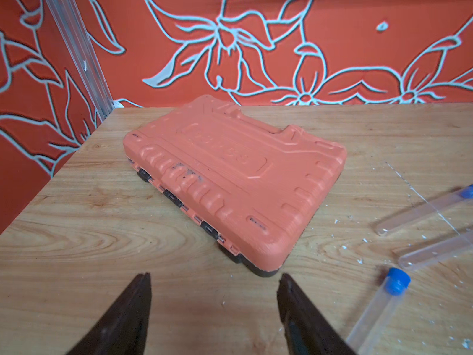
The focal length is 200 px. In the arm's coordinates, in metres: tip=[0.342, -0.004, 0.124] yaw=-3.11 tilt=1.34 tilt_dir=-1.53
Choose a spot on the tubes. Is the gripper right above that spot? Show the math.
Tubes: pixel (372, 316)
Going straight down, the gripper lands at: (222, 343)
Error right in the image: about 0.133 m
Error up in the image: about 0.016 m
Image right, in the arm's axes = (cos(yaw), sin(yaw)) = (cos(-3.11), sin(-3.11)) = (-1.000, -0.032)
Image up, in the arm's axes = (-sin(yaw), cos(yaw)) = (0.032, -1.000)
Move = error right * image right + error up * image up = 0.133 * (-1.000, -0.032) + 0.016 * (0.032, -1.000) = (-0.132, -0.020) m
Target = tip + move = (0.342, -0.004) + (-0.132, -0.020) = (0.210, -0.024) m
Distance to move = sqrt((-0.132)^2 + (-0.020)^2) = 0.134 m
Lined up (within 0.02 m)? 0.134 >= 0.02, so no
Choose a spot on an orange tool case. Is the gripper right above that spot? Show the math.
Orange tool case: pixel (235, 184)
Going straight down, the gripper lands at: (222, 343)
Error right in the image: about 0.020 m
Error up in the image: about 0.115 m
Image right, in the arm's axes = (cos(yaw), sin(yaw)) = (cos(-3.11), sin(-3.11)) = (-1.000, -0.032)
Image up, in the arm's axes = (-sin(yaw), cos(yaw)) = (0.032, -1.000)
Move = error right * image right + error up * image up = 0.020 * (-1.000, -0.032) + 0.115 * (0.032, -1.000) = (-0.016, -0.116) m
Target = tip + move = (0.342, -0.004) + (-0.016, -0.116) = (0.326, -0.120) m
Distance to move = sqrt((-0.016)^2 + (-0.116)^2) = 0.117 m
Lined up (within 0.02 m)? 0.117 >= 0.02, so no
